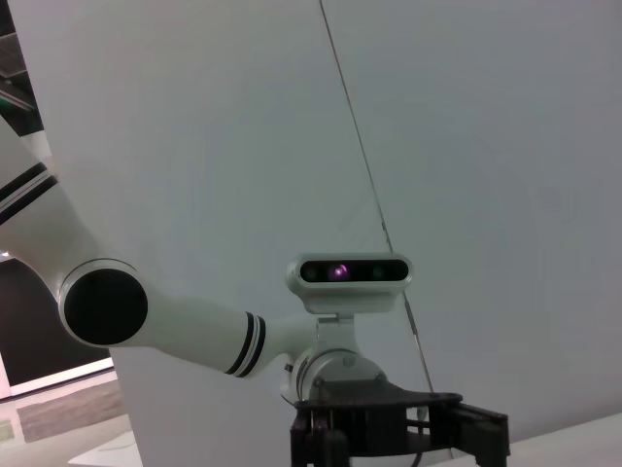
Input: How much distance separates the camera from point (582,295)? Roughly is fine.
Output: It's 73 cm away.
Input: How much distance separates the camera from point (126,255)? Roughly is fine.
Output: It's 71 cm away.
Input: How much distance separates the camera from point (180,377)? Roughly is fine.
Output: It's 72 cm away.
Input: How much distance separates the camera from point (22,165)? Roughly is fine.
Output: It's 40 cm away.
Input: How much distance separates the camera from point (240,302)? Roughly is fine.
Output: It's 72 cm away.
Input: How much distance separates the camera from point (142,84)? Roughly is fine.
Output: It's 70 cm away.
